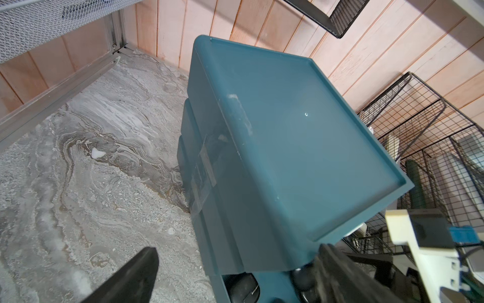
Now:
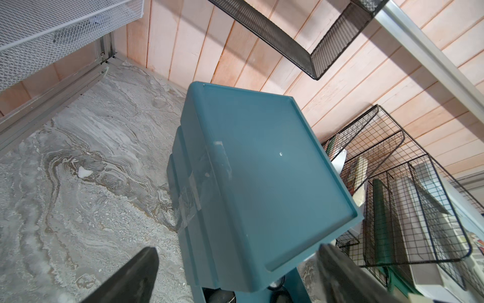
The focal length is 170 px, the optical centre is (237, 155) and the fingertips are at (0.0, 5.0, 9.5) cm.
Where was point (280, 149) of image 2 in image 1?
[303, 109]
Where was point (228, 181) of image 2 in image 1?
[248, 137]
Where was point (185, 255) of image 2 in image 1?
[201, 238]
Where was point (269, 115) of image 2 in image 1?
[287, 73]
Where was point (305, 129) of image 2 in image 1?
[330, 91]
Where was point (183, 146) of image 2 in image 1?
[191, 116]
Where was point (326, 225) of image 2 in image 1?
[371, 192]
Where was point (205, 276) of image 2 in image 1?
[225, 260]
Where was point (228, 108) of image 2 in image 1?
[240, 60]
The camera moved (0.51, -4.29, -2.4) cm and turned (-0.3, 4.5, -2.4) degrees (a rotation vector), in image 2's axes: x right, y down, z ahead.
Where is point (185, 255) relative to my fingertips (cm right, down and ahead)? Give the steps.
Match in image 1: (201, 238)
Lens distortion: small, but non-square pixels can throw off triangulation
Depth by eye ≈ 26.8 cm
Right of the camera ≈ -8.2 cm
Down from the camera ≈ 14.8 cm
From the fingertips = (right, down, depth) − fingertips = (-8.2, 14.8, 26.8) − (0.0, 5.0, 9.5) = (-8.2, 9.8, 17.3) cm
Would closing now pinch that exact spot? no
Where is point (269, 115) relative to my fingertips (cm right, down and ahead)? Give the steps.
Match in image 1: (287, 73)
Lens distortion: small
Corrected for the turn = (287, 73) rotated by (0.3, -4.5, 2.4) degrees = (276, 75)
Parallax in y = 75 − 115 = -40 px
Pixels from centre = 75 − 155 = -80 px
Depth = (focal length × move down − pixels from centre × move ahead) ÷ parallax = (170 × (-4.29) − (-80) × (-2.4)) ÷ (-40) = (-729.3 − 192) ÷ (-40) = -921.3 ÷ (-40) = 23.0 cm
Right of the camera ≈ 4.3 cm
Down from the camera ≈ -5.0 cm
From the fingertips = (right, down, depth) − fingertips = (4.3, -5.0, 23.0) − (0.0, 5.0, 9.5) = (4.3, -10.0, 13.5) cm
Would closing now pinch that exact spot? no
